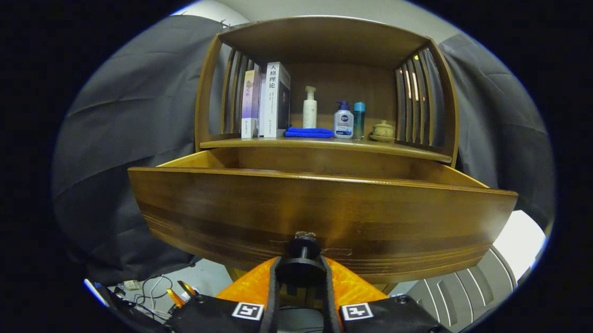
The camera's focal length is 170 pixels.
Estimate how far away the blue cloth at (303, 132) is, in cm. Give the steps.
Physical span ≈ 13.2 cm
Endpoints: (284, 132), (333, 133)
Span in pixels = √((333 − 284)² + (133 − 132)²) = 49 px
Distance = focal length × physical span / span in pixels = 170 × 13.2 / 49 = 45.8 cm
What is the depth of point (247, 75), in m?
0.35
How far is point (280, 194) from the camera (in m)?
0.14
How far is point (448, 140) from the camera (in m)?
0.24
